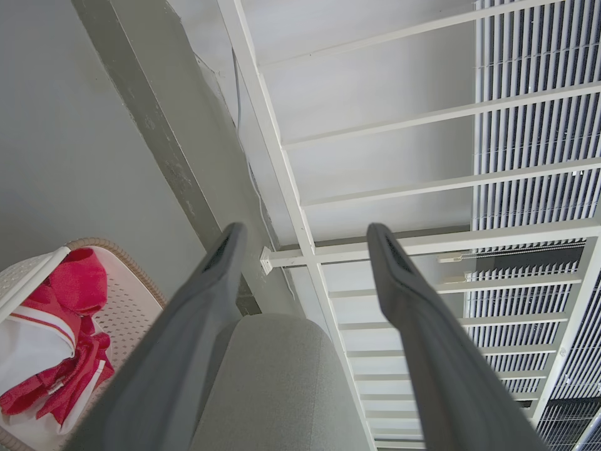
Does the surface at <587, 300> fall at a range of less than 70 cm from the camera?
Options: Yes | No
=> No
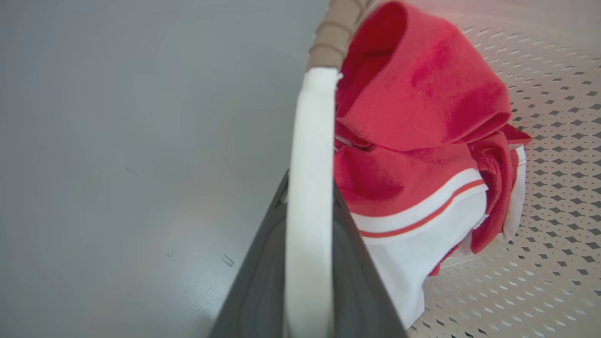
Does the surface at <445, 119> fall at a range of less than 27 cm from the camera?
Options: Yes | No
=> Yes
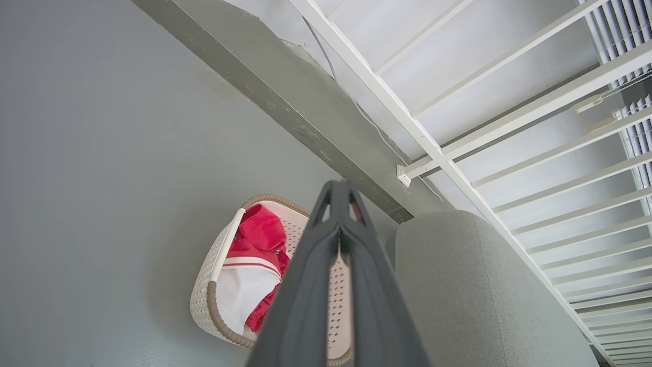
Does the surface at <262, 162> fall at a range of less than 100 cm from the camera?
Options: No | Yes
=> Yes
